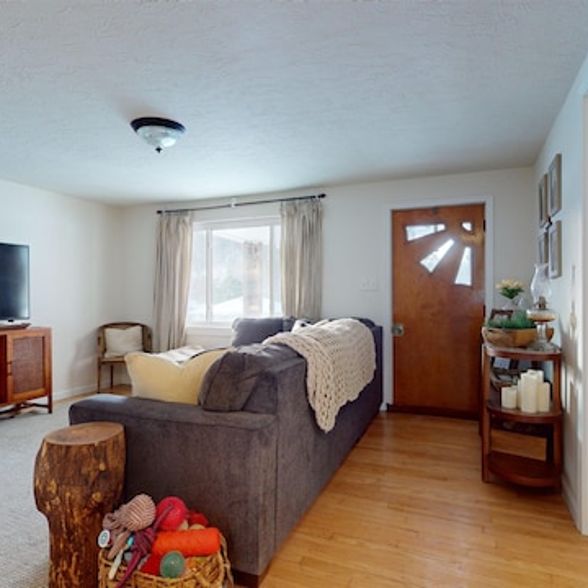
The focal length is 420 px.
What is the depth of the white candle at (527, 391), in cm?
232.6
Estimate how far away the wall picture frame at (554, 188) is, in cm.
258.1
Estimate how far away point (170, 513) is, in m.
1.479
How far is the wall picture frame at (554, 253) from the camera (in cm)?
259.4
